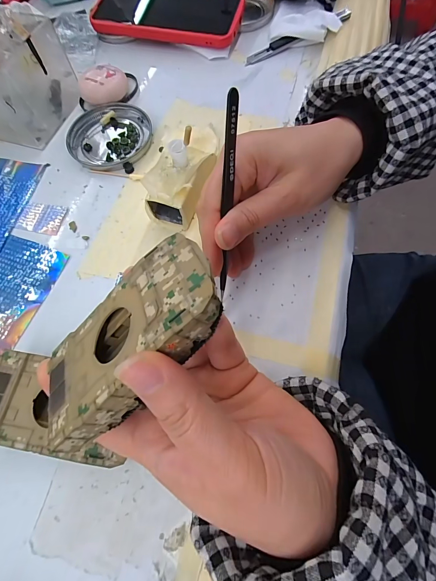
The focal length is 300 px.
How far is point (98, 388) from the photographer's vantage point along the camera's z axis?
0.408 feet

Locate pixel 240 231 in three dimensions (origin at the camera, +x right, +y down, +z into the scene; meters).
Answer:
(0.014, -0.037, 0.179)

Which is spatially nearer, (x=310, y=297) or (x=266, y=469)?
(x=266, y=469)

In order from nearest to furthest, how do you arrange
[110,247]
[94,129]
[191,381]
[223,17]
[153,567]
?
[191,381] < [153,567] < [110,247] < [94,129] < [223,17]

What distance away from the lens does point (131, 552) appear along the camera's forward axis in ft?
0.599

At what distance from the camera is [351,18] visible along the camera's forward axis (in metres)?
0.307

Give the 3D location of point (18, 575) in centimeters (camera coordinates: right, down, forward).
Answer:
(-10.9, 15.4, 18.2)

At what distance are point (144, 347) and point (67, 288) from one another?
0.149m

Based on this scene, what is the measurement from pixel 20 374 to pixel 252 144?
0.654ft

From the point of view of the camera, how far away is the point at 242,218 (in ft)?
0.583

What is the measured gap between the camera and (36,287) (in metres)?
0.236

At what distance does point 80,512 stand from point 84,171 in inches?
10.09

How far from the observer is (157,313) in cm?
11.8

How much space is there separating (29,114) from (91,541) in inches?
12.71

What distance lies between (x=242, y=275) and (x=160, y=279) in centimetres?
10.8

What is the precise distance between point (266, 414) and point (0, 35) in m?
0.369

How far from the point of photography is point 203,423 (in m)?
0.110

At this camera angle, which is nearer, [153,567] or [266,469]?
[266,469]

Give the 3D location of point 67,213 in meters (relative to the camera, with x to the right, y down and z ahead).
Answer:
(-0.131, -0.069, 0.256)

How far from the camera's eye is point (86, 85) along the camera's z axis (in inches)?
10.98

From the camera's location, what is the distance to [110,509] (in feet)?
0.620

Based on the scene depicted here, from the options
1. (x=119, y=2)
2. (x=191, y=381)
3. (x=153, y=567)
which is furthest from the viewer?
(x=119, y=2)
